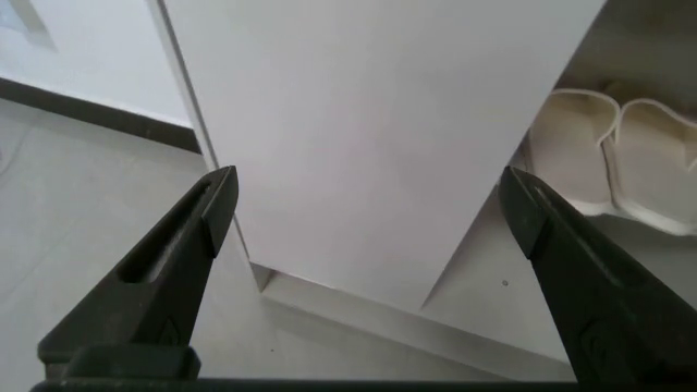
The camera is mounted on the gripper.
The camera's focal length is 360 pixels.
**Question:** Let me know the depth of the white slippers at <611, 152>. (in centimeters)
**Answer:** 40.7 centimetres

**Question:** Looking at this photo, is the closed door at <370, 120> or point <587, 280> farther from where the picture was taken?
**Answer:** the closed door at <370, 120>

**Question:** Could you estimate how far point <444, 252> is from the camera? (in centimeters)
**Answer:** 40.7 centimetres

